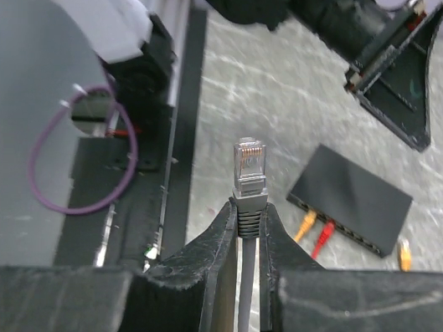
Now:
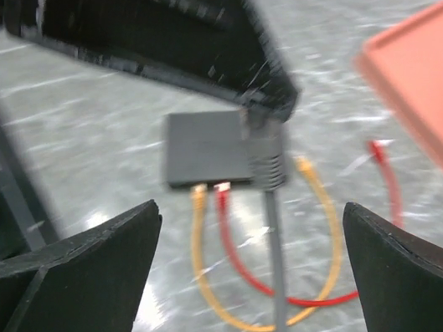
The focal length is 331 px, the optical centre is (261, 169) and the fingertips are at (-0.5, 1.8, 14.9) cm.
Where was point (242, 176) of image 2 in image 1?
[352, 228]
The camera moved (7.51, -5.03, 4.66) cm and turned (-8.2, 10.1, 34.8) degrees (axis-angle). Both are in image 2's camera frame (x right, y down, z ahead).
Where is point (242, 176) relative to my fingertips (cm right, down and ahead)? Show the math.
Match in image 1: (352, 228)
Lens distortion: small
With the camera's turn undone = (352, 228) rotated by (8.2, -10.1, -34.8) degrees = (297, 139)
Disparity in x = 297 − 242 = 55 px
Pixels from centre = 297 − 261 = 36 px
Depth = (focal length × move right − pixels from centre × move ahead) / disparity = (331 × 7.51 − 36 × 4.66) / 55 = (2485.81 − 167.76) / 55 = 2318.05 / 55 = 42.1 cm
Right of the camera = (x − centre x) × depth / focal length = (242 − 261) × 42.1 / 331 = -2.4 cm
Down from the camera = (y − centre y) × depth / focal length = (176 − 169) × 42.1 / 331 = 0.9 cm
Offset = (right, down, depth) − fingertips = (-2.4, 0.9, 42.1) − (-0.5, 1.8, 14.9) = (-1.9, -0.9, 27.2) cm
If I closed now, would that point be between the fingertips? no
